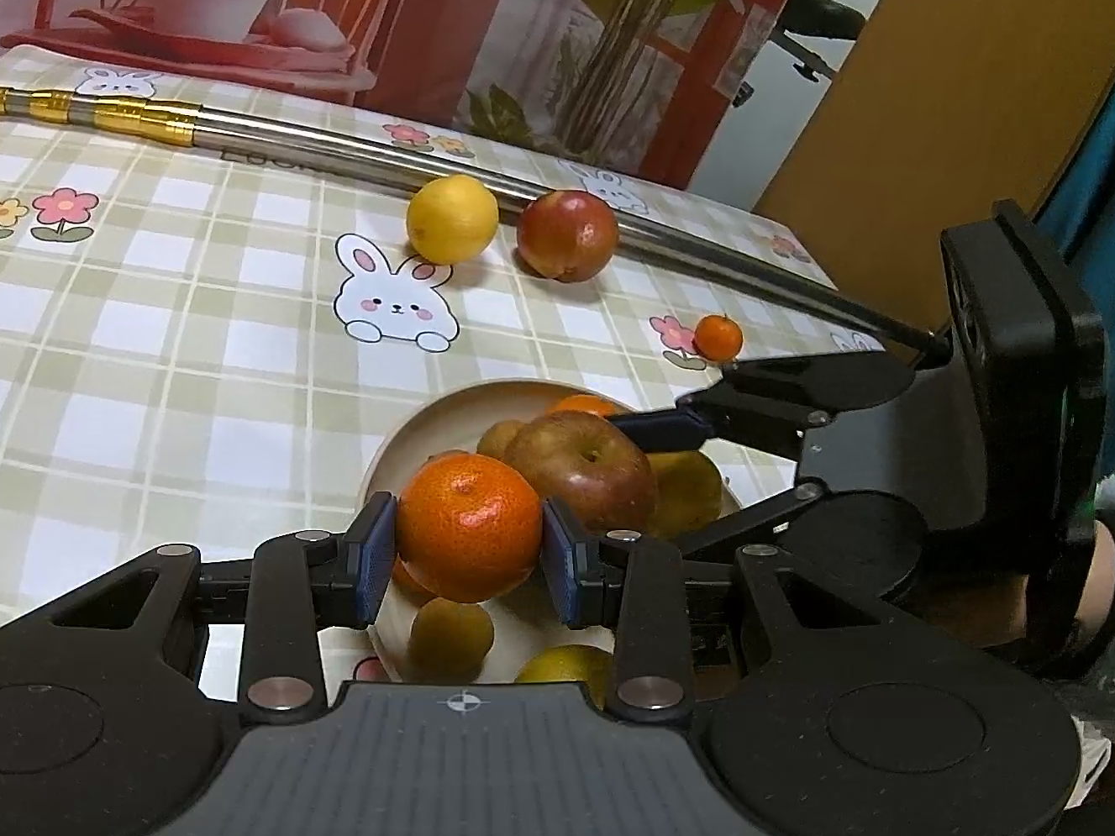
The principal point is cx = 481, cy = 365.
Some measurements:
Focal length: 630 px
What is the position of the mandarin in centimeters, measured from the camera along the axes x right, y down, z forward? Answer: [0.1, 3.7, 13.5]
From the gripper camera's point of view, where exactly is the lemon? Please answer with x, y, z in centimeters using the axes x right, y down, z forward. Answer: [-0.8, -8.3, 36.2]
